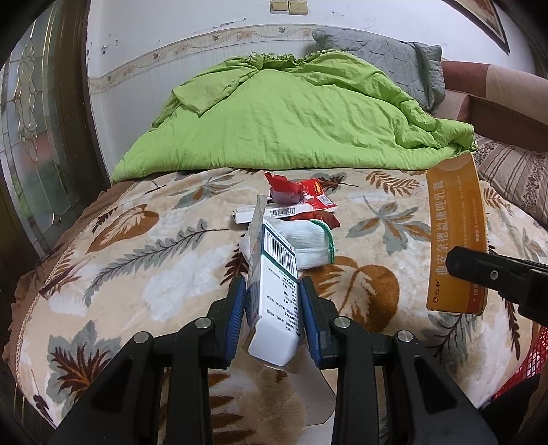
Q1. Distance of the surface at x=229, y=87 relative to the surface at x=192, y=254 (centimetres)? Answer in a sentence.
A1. Taking depth into account, the surface at x=192, y=254 and the surface at x=229, y=87 are 54.3 centimeters apart.

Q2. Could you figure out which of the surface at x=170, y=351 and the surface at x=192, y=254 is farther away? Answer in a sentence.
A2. Comparing the surface at x=192, y=254 and the surface at x=170, y=351, the more distant object is the surface at x=192, y=254.

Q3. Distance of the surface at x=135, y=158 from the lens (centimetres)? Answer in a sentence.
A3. From the viewpoint of this photo, the surface at x=135, y=158 is 51.8 centimeters away.

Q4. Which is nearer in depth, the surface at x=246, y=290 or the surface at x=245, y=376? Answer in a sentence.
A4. Between the surface at x=246, y=290 and the surface at x=245, y=376, the lens is nearest to the surface at x=246, y=290.

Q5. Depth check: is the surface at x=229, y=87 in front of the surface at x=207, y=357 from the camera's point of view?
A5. No.

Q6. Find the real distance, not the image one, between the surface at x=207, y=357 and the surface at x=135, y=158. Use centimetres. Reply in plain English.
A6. Straight-line distance, the surface at x=207, y=357 to the surface at x=135, y=158: 65.4 centimeters.

